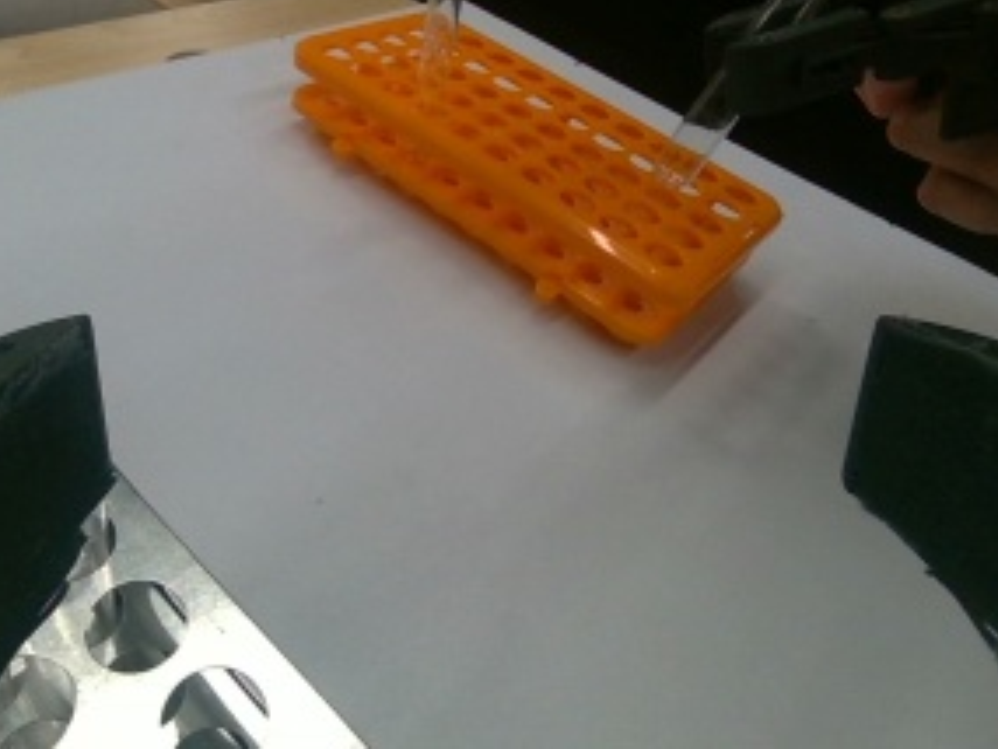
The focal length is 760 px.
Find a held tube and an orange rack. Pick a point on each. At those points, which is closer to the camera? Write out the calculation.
Held tube: at (702, 127), depth ≈ 25.8 cm
Orange rack: at (530, 134), depth ≈ 38.0 cm
Compare the depths: 25.8 < 38.0
Answer: held tube
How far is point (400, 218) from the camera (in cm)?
38.9
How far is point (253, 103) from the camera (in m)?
0.446
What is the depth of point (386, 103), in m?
0.377
